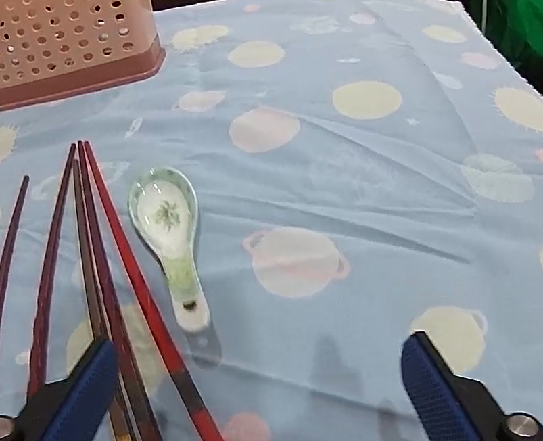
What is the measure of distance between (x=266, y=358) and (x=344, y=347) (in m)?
0.03

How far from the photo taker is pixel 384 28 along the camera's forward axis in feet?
1.28

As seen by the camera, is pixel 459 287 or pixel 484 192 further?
pixel 484 192

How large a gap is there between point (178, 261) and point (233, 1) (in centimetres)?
41.1

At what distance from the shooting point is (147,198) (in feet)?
0.77

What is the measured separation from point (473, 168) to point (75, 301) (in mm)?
241

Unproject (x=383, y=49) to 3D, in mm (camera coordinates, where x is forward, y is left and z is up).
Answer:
(355, -103, 158)

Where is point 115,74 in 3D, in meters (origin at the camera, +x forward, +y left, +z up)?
(0.346, 0.141, 0.134)

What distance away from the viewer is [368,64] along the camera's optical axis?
0.33 metres

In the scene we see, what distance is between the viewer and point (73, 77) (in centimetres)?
34.0

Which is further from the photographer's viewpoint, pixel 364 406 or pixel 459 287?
pixel 459 287

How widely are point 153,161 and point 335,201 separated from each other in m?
0.12

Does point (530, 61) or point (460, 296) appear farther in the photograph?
point (530, 61)

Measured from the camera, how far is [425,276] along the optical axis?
7.51 inches

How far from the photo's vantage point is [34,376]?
0.536ft

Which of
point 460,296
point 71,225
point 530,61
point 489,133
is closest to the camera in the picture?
point 460,296

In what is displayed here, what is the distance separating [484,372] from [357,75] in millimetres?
247

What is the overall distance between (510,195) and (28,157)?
0.34m

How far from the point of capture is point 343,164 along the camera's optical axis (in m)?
0.25

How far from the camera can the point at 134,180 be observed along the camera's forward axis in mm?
252

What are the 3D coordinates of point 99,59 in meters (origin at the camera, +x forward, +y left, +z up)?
(0.333, 0.153, 0.144)

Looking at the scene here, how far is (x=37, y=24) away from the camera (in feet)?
0.97

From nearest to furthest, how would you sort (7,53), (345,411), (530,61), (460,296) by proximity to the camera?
(345,411), (460,296), (7,53), (530,61)
